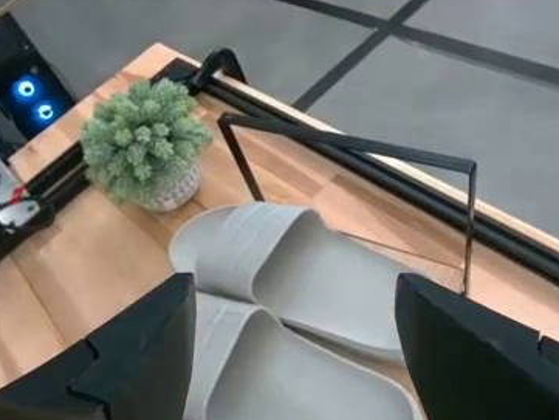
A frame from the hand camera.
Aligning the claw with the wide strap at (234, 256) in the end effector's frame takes 1 inch to the left and 5 inches down.
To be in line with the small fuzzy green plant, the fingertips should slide 5 inches to the left.
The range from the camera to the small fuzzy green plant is 21 inches.
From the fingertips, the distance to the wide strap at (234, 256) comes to 12 inches.
